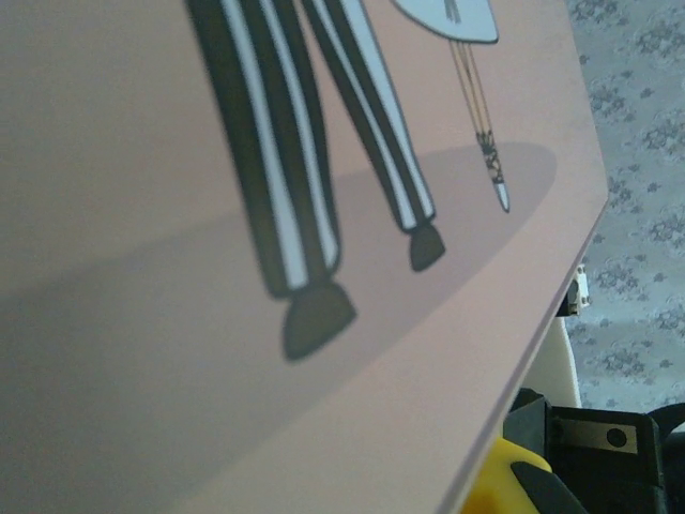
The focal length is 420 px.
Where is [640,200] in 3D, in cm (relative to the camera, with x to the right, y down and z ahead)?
(37.5, -7.3, 53.2)

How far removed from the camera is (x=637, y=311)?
549mm

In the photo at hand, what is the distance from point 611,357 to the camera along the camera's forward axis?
0.569 meters

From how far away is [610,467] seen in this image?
141 millimetres

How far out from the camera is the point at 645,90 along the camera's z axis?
512mm

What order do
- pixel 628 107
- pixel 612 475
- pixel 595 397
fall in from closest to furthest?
pixel 612 475 → pixel 628 107 → pixel 595 397

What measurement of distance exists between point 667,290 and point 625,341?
0.083 metres

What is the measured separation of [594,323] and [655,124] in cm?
26.5

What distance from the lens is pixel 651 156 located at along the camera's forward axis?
521mm

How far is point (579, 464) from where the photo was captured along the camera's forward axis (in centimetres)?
14.6

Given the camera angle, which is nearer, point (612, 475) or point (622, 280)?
point (612, 475)

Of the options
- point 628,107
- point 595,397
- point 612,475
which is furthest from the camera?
point 595,397

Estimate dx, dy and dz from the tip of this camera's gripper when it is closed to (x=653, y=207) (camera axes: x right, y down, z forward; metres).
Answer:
(0.387, -0.099, 0.434)

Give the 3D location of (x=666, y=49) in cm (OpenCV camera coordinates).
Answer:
(38.2, -25.0, 49.9)

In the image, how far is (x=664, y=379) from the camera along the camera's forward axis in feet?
1.795

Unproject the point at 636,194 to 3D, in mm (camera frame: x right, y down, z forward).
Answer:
(370, -81, 532)

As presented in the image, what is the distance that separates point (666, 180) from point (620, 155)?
61 millimetres

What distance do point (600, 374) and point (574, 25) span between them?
46.6 cm

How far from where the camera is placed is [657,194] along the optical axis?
0.523 meters

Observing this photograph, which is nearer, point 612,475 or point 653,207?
point 612,475

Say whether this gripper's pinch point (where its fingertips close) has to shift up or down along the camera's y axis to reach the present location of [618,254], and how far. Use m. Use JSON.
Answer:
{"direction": "up", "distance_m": 0.039}

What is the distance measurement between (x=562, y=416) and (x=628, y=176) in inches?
19.67

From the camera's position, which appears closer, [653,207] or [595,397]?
[653,207]

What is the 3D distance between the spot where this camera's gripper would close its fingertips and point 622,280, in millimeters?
585

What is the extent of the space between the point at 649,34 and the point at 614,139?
0.124m

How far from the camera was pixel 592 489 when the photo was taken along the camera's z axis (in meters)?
0.138
